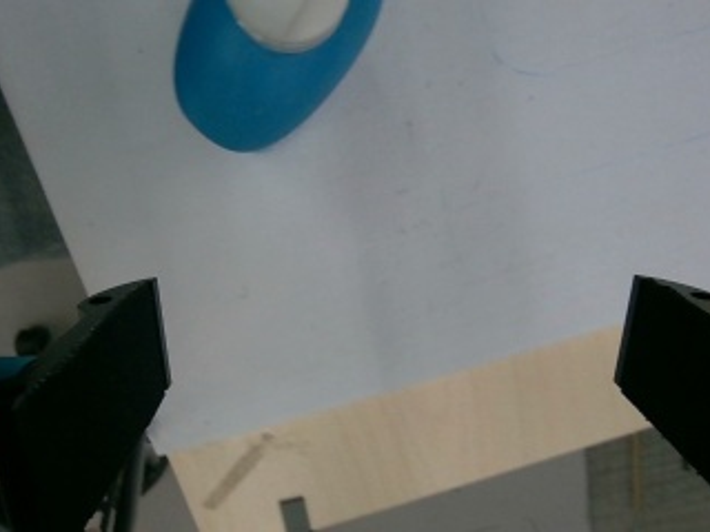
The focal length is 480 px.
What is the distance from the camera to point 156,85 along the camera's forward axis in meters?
0.295

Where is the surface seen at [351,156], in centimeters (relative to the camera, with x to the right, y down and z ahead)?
(-0.3, -7.3, 32.2)

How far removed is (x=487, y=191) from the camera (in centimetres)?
34.0

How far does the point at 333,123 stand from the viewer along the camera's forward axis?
315 millimetres

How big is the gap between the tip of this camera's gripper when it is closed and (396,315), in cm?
24.3

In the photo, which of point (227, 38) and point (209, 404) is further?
point (209, 404)

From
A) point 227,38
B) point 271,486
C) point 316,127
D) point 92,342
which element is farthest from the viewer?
point 271,486

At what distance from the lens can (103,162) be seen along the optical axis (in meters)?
0.301

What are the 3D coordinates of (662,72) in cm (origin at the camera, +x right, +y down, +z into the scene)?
(21.1, -13.4, 33.7)

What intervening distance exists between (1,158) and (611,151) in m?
0.458

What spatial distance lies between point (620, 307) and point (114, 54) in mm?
395

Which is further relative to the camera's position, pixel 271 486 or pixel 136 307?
pixel 271 486

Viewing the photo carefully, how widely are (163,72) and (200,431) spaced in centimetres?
25.0

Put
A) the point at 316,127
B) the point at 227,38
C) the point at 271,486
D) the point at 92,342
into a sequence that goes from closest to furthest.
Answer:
the point at 92,342, the point at 227,38, the point at 316,127, the point at 271,486

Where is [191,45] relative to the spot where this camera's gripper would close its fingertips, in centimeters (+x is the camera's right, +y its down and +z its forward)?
(-5.4, -7.3, 3.0)

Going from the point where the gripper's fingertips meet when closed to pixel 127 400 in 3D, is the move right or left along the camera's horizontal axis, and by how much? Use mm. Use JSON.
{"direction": "left", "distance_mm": 44}

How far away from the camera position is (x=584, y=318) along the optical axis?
374 millimetres

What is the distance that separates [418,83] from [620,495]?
1.372 metres

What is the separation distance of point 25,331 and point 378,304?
3.091 feet

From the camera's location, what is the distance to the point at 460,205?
340mm

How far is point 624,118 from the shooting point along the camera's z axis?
34.1cm

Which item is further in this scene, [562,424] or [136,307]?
[562,424]

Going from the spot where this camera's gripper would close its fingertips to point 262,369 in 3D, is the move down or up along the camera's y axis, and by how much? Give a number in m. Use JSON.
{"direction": "down", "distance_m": 0.069}

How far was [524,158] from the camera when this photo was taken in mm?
338

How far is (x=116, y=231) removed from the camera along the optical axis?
0.312 m

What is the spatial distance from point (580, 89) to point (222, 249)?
0.873 ft

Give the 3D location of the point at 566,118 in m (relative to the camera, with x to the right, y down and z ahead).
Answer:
(0.145, -0.102, 0.335)
